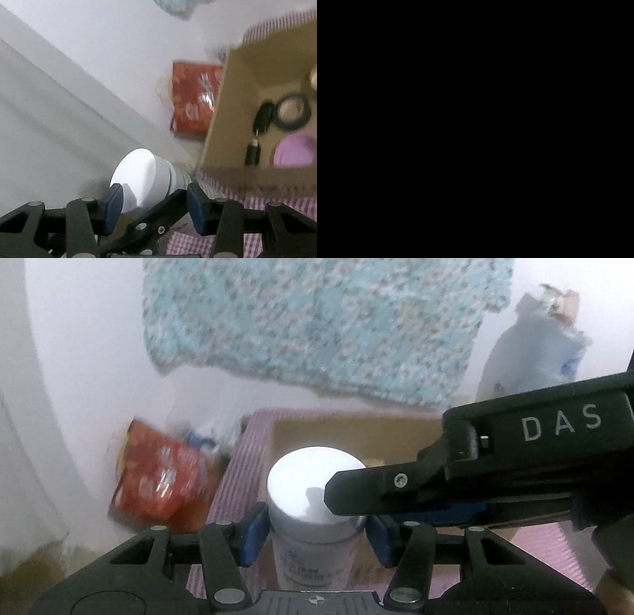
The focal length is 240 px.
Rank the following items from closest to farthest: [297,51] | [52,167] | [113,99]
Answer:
[297,51]
[113,99]
[52,167]

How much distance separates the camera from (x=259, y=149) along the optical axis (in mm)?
344

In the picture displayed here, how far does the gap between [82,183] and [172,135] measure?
0.51 metres

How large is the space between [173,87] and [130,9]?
0.39 metres

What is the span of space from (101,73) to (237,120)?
62.6 cm

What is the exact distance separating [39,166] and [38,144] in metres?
0.10

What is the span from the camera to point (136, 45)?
36.85 inches

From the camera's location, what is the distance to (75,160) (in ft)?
3.65

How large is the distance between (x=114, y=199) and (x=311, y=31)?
34.4cm

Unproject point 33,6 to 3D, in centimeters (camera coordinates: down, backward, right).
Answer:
(-41.6, -66.9, -42.1)

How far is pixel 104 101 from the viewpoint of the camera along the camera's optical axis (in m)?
0.96

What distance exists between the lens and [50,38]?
2.351ft

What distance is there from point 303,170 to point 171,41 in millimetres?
961

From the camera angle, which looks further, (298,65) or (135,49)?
(135,49)

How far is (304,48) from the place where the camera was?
0.31 meters

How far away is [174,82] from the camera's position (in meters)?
0.92

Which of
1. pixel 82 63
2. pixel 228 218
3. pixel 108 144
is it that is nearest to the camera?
pixel 228 218

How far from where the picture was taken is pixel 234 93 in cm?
33.5

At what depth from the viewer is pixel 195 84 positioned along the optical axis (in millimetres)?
904

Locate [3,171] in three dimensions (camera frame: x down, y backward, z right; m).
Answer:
(0.180, -0.883, -0.664)

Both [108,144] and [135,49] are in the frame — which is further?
[108,144]

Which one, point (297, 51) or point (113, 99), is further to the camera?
point (113, 99)

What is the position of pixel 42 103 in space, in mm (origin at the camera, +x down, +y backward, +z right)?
(-115, -1002, -518)
